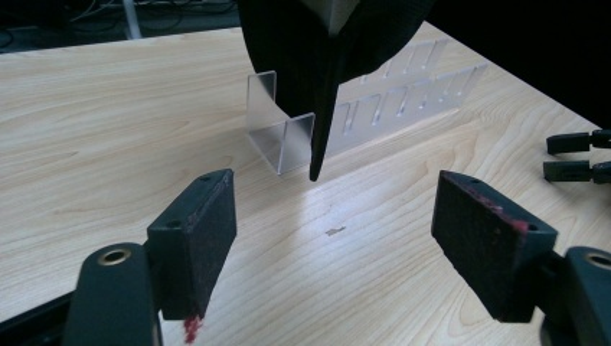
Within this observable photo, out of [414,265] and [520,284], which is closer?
[520,284]

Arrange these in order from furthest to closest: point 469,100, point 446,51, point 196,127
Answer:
point 446,51 → point 469,100 → point 196,127

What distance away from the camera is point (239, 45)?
433 mm

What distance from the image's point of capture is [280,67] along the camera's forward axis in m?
0.273

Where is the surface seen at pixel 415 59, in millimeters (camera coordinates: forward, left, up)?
(409, -144, 152)

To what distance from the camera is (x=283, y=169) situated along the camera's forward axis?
290mm

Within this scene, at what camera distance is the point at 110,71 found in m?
0.346

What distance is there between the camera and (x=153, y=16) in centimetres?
166.7

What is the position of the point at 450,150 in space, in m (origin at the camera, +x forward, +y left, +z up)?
(0.364, -0.169, 0.028)

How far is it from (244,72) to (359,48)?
27.6 centimetres

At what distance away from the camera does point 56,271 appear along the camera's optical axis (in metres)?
0.205

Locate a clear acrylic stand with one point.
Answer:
[288, 133]

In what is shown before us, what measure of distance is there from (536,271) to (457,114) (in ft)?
1.304

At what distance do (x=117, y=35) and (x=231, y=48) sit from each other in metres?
1.411

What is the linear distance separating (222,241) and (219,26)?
190.2 cm

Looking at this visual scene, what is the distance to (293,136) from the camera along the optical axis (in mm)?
261

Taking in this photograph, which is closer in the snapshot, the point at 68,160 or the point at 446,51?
the point at 68,160

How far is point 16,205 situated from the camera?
22.9 centimetres
